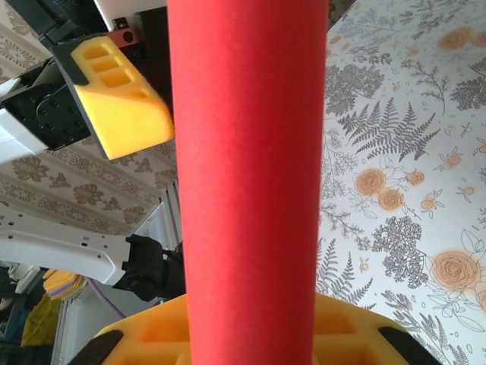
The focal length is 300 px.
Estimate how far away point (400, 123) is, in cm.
41.5
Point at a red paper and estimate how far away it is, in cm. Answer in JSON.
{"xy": [247, 58], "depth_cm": 3.7}
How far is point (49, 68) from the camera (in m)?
0.259
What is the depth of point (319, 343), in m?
0.059
